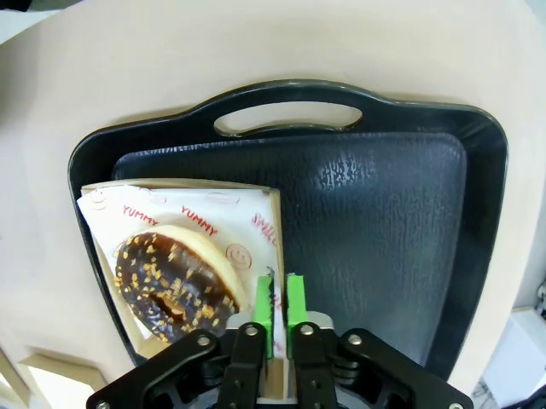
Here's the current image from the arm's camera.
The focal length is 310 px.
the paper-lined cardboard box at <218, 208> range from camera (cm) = 14.7
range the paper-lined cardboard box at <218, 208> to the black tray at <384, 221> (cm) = 11.6
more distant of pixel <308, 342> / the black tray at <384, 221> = black tray at <384, 221>
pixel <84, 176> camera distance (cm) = 17.4
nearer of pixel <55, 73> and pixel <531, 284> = pixel <55, 73>
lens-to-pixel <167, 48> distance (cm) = 16.7
